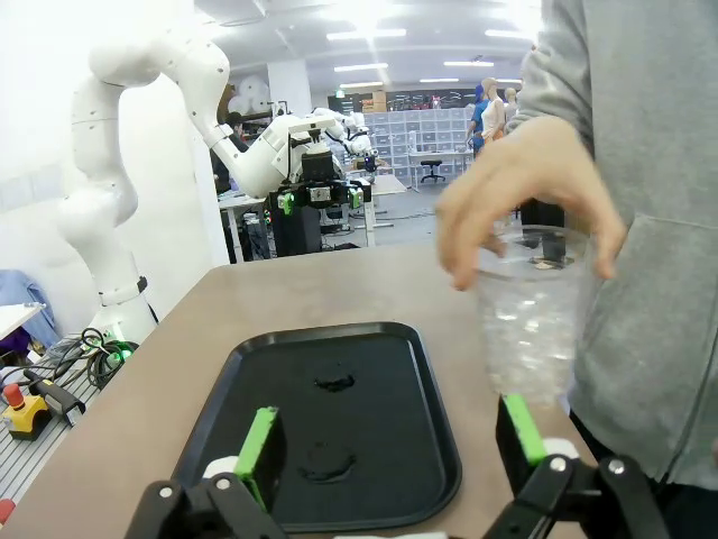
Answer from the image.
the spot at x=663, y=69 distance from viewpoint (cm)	24
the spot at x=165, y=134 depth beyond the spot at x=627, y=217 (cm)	128
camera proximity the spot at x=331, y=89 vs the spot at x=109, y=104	spot at x=109, y=104
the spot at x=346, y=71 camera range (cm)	525
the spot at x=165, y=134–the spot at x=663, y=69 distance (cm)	185
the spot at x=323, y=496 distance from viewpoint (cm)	31
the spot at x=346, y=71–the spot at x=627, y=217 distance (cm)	578
